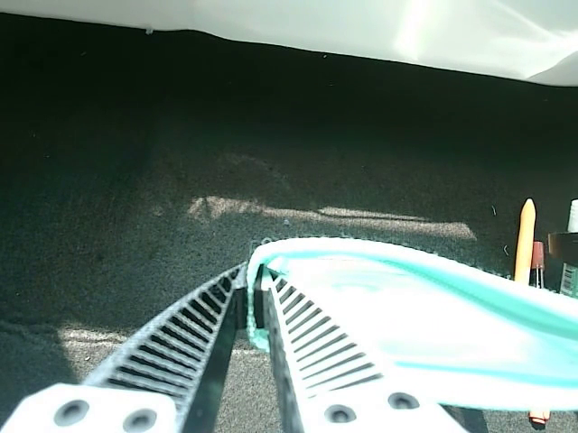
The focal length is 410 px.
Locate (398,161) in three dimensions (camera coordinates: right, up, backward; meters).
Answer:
(0.081, 0.049, -0.298)

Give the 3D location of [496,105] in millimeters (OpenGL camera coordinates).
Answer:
(158, 93, -311)

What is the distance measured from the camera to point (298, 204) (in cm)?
28.8

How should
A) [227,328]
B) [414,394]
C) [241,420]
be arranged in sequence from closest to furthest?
[414,394]
[227,328]
[241,420]

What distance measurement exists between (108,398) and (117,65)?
0.308 meters

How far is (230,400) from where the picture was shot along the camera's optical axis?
259 millimetres

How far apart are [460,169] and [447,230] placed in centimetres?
4.8

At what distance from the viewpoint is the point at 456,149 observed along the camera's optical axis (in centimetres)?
30.1

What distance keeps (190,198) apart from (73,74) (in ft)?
0.463

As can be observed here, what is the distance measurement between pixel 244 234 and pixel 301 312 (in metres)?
0.166

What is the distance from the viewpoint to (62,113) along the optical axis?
1.011 ft

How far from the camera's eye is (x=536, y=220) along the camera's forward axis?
28.7 cm

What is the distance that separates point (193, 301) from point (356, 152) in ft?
0.685

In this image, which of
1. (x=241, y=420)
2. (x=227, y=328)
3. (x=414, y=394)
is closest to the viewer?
(x=414, y=394)

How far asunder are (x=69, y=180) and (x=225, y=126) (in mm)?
117

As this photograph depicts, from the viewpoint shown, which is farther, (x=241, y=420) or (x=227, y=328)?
(x=241, y=420)

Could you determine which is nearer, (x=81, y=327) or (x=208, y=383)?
(x=208, y=383)

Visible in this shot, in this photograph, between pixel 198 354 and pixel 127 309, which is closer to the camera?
pixel 198 354

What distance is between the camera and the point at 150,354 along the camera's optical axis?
0.321 ft

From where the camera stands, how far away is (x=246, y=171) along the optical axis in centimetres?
29.5

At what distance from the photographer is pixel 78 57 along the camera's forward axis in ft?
1.055

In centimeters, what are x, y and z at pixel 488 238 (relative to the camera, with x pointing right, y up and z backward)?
(13.8, -0.7, -28.3)

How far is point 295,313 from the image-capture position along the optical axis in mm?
120
